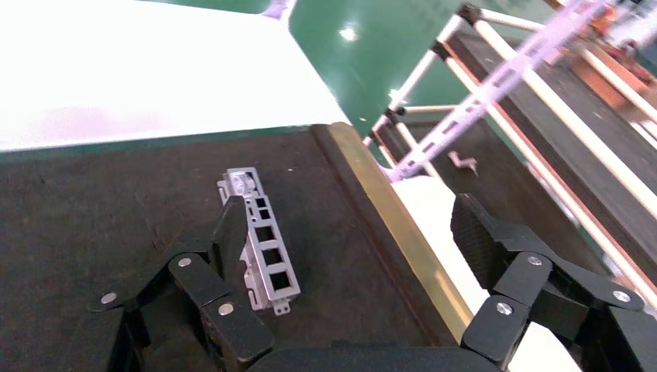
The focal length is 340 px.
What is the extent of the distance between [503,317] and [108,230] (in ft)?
0.86

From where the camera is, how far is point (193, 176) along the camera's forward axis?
0.30 metres

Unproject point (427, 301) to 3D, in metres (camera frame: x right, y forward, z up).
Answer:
(0.096, 0.329, -0.108)

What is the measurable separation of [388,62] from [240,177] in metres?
1.97

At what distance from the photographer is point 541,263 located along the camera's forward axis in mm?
106

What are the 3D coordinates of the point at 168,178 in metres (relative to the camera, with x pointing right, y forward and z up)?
(-0.137, 0.287, 0.010)

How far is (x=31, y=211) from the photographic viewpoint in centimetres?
23.0

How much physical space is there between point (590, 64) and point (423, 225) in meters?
1.20

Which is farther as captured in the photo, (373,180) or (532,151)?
(532,151)

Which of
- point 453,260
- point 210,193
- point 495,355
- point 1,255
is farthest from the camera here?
point 453,260

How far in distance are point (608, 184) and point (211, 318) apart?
911mm

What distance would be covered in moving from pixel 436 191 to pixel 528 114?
1.592 feet

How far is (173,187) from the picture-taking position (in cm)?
28.4

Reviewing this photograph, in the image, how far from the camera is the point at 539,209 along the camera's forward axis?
1280 millimetres

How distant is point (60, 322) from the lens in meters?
0.21

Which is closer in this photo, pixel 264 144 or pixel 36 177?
pixel 36 177

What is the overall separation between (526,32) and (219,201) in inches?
48.03

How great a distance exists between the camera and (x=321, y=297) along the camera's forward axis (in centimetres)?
28.4

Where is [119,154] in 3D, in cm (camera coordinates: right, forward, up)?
(-17.4, 27.8, 3.0)

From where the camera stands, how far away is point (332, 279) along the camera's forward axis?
11.71 inches

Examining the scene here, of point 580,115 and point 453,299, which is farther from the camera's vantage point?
point 580,115

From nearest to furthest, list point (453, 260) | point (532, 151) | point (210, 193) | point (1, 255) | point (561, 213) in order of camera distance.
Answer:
point (1, 255)
point (210, 193)
point (453, 260)
point (532, 151)
point (561, 213)

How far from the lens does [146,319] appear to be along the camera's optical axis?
0.10 metres
